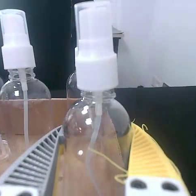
Tell me if the white wall at (x=178, y=40) is nearer to the camera than 82 cm. -> No
From the viewpoint of this shot, is pixel (x=85, y=48) under 20 cm away? -> Yes
Tell me the distance between the camera and pixel (x=155, y=125). [centimetres] -> 29.6
Are the camera and pixel (x=43, y=109) separated by more than 30 cm? -> No
Checking: how far is pixel (x=140, y=133) from my camera right now (centimetres)? -> 11.3
From where this photo was taken, how far away is pixel (x=142, y=168) (centimetres)? -> 9.5
What's the depth of pixel (x=178, y=69) in this frame (centimetres)? -> 114.6
Estimate the real-world distance between the white wall at (x=178, y=40) and pixel (x=85, y=48). [centimetres] -> 118.4
